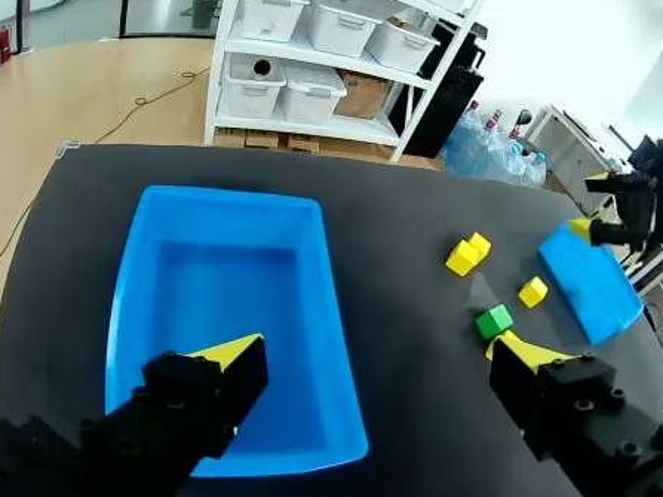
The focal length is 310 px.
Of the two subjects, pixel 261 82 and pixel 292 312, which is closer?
pixel 292 312

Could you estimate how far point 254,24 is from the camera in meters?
1.098

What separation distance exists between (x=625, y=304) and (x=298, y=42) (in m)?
1.581

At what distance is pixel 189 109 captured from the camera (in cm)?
162.2

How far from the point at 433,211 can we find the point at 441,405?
296mm

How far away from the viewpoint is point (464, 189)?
0.536 m

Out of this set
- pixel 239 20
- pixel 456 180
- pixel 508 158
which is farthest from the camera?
pixel 508 158

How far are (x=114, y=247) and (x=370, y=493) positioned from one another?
0.337 m

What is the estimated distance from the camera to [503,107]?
6.680 feet

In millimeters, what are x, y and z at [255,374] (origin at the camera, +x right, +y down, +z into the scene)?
(-28, 44, 102)

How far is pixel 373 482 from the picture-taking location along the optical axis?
0.215 meters

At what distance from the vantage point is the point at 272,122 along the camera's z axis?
151.0 cm

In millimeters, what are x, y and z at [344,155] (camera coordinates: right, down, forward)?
(70, -542, 1764)

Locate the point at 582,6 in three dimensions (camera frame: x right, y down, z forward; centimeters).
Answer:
(186.6, -187.9, 125.1)

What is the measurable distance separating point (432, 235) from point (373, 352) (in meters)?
0.209

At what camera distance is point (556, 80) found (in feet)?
6.010

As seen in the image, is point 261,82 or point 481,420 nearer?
point 481,420

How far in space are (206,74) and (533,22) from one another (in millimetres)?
2424

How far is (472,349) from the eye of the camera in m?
0.328

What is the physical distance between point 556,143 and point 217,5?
3471 mm

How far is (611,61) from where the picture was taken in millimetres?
1592

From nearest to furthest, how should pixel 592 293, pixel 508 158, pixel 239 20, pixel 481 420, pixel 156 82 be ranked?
pixel 481 420, pixel 592 293, pixel 239 20, pixel 508 158, pixel 156 82

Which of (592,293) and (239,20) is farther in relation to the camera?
(239,20)
